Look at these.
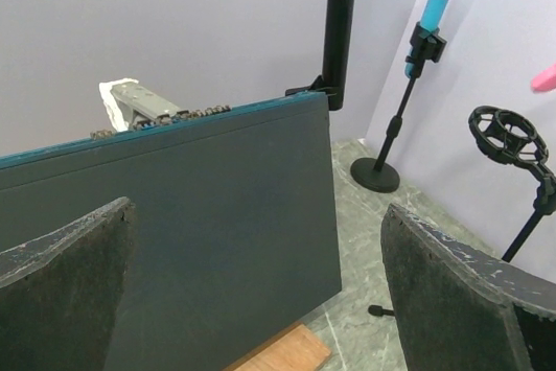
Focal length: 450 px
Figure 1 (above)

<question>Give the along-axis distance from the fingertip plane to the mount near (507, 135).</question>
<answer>10.2in</answer>
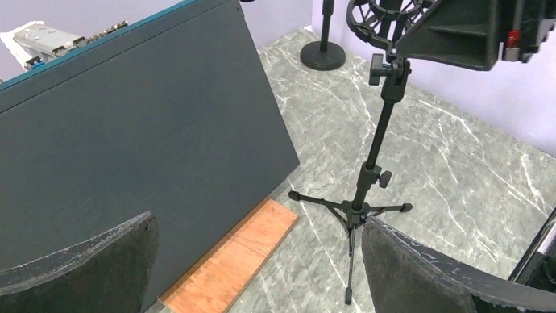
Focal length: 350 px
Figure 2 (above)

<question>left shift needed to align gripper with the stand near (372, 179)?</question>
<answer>no</answer>
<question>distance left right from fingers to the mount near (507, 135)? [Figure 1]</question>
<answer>10.4in to the right</answer>
